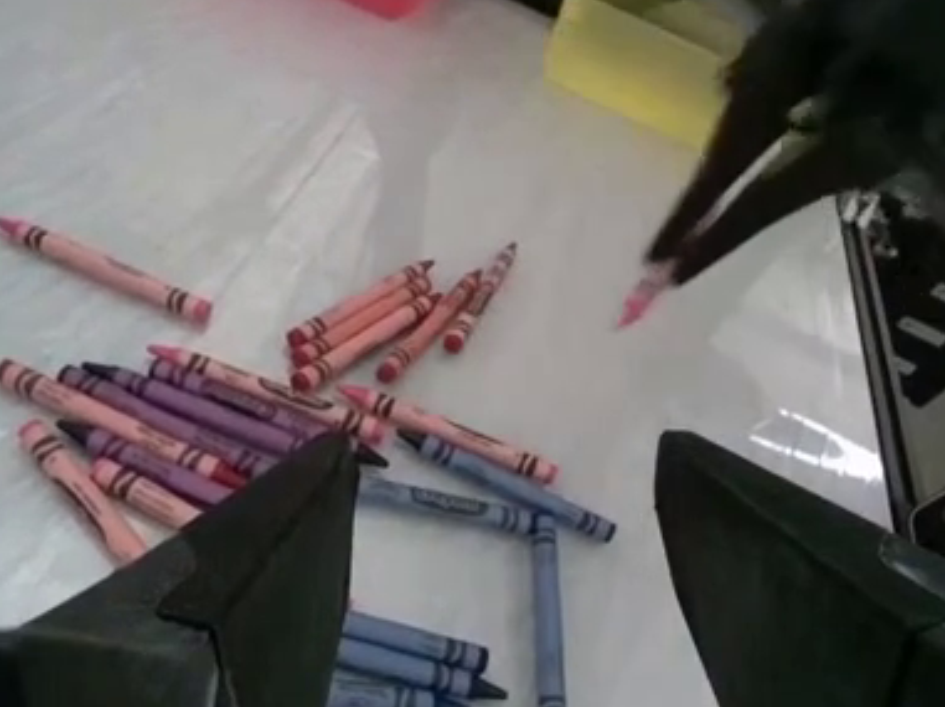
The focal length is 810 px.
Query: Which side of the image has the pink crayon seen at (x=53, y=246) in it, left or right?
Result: left
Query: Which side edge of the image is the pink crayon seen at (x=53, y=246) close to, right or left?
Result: left
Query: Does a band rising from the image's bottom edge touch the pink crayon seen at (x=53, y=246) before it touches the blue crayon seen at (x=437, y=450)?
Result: no
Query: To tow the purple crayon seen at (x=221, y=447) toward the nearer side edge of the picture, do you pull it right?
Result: no
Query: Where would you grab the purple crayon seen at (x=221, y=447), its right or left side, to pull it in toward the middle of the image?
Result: right
